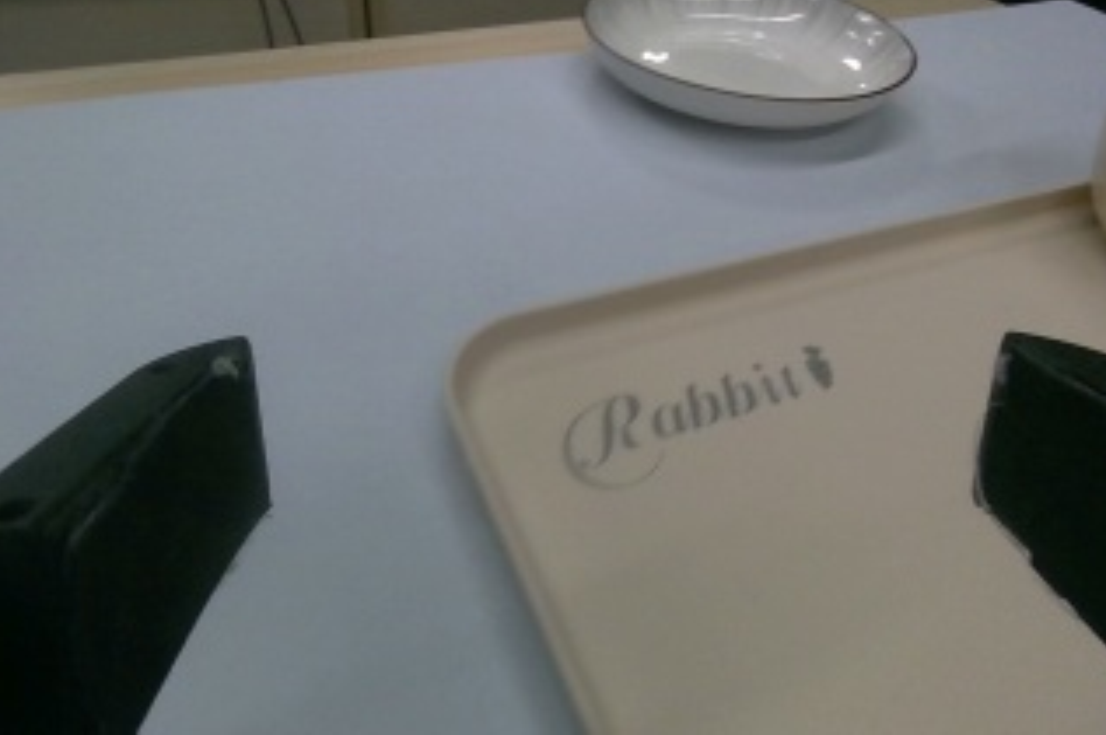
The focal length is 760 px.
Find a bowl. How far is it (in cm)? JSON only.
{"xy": [747, 50], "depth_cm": 46.3}
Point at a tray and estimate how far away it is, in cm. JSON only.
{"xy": [715, 418], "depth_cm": 23.8}
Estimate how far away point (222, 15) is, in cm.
134.7
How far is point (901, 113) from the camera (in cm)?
42.1
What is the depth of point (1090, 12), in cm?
57.8
